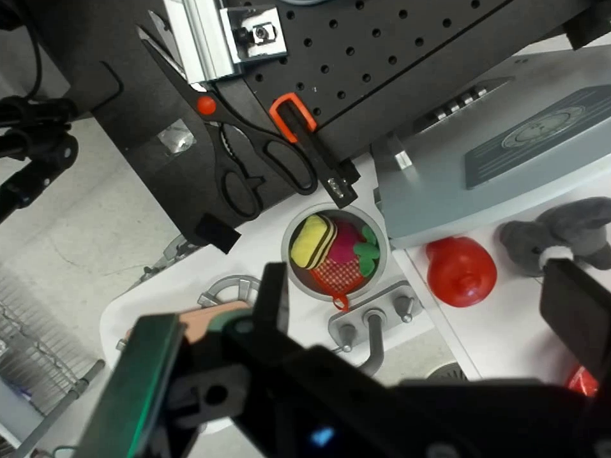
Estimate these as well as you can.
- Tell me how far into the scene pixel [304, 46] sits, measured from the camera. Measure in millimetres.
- 389 millimetres.
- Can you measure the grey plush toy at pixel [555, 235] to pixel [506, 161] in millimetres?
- 61 millimetres.
